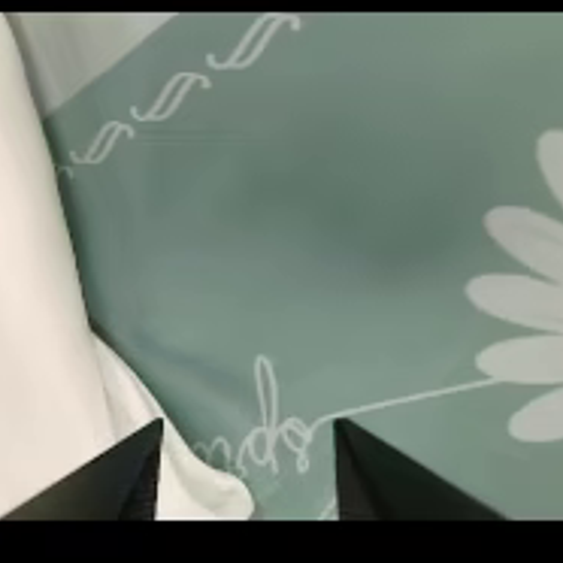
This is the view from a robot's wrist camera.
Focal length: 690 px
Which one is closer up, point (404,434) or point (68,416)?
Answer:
Point (404,434).
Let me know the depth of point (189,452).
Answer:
Approximately 28.1 cm.
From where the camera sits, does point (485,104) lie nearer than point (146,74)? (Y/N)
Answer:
Y.
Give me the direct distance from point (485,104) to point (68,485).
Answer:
Approximately 14.0 cm.
